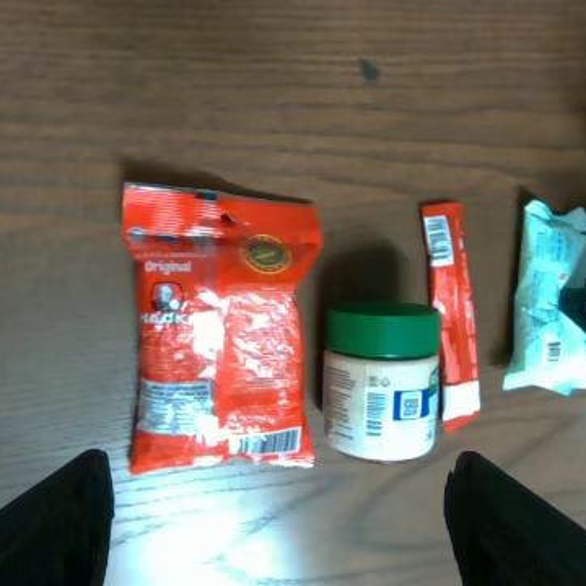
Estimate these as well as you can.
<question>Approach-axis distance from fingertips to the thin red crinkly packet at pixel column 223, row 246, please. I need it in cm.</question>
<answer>Roughly 20.4 centimetres.</answer>
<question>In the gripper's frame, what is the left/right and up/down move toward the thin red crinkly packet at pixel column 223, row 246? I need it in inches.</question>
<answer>1.1 inches left, 1.3 inches down.</answer>
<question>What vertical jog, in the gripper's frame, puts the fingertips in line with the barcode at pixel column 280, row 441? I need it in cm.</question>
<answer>14.4 centimetres down.</answer>
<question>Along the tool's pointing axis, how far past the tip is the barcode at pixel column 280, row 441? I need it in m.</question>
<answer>Roughly 0.171 metres.</answer>
